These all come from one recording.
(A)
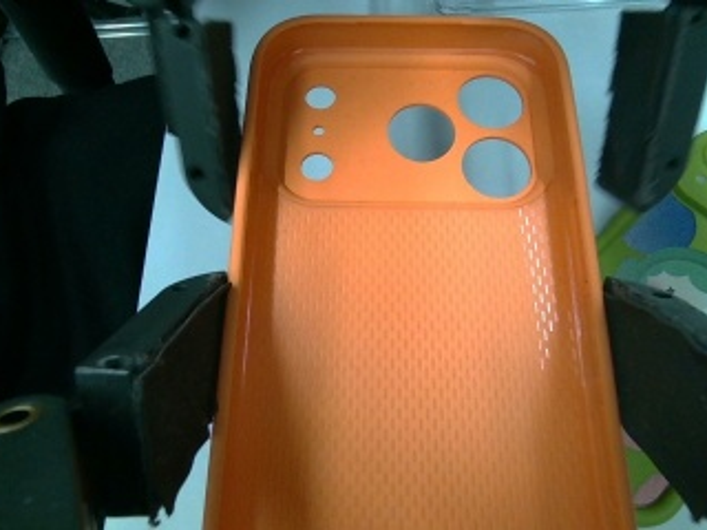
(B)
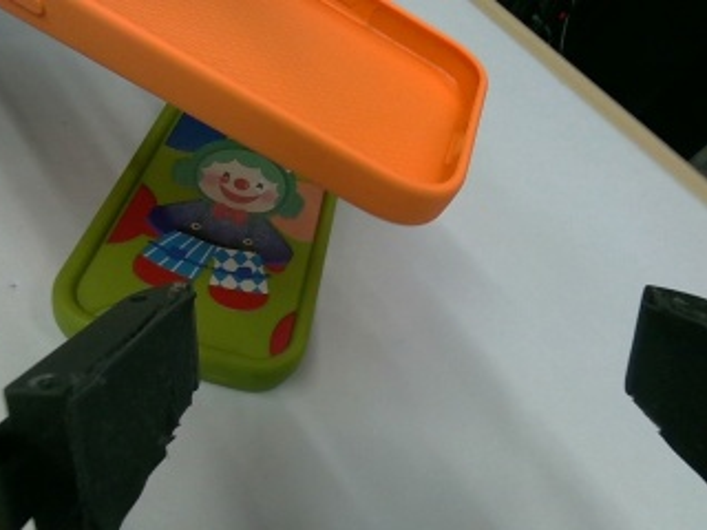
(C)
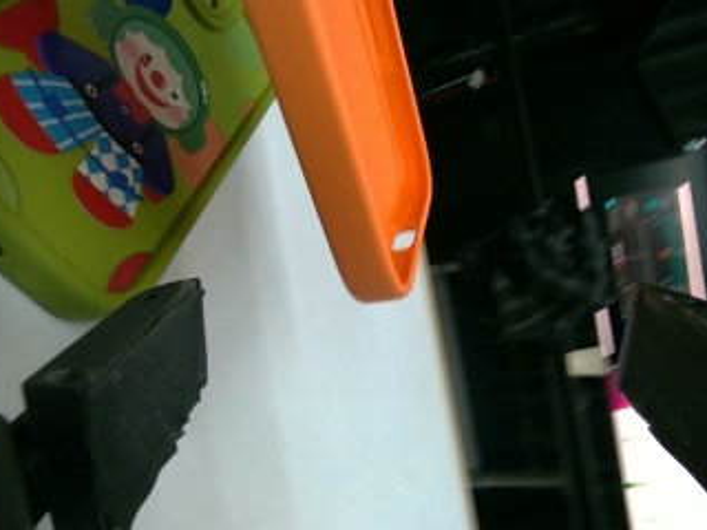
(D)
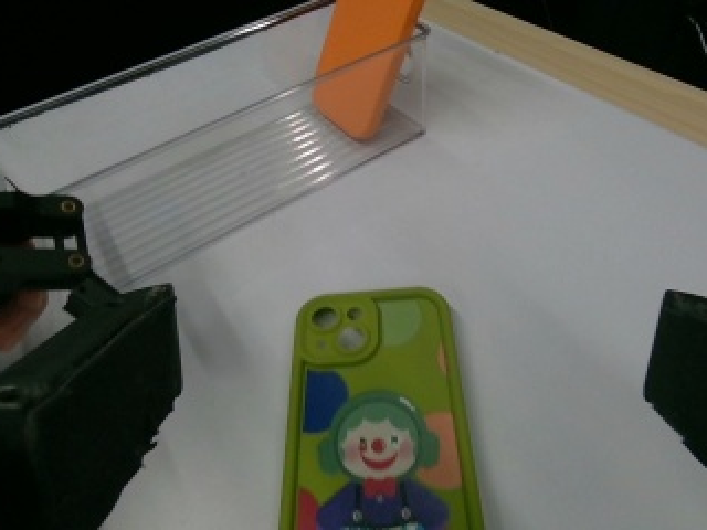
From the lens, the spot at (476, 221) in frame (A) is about 9.5 cm away.
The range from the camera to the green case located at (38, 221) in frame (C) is 10.9 cm.
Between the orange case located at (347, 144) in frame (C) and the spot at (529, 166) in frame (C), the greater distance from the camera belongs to the spot at (529, 166) in frame (C).
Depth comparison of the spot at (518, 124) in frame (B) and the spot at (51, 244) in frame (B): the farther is the spot at (518, 124) in frame (B).
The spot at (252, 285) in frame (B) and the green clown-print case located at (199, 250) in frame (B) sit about 2.1 cm from each other.
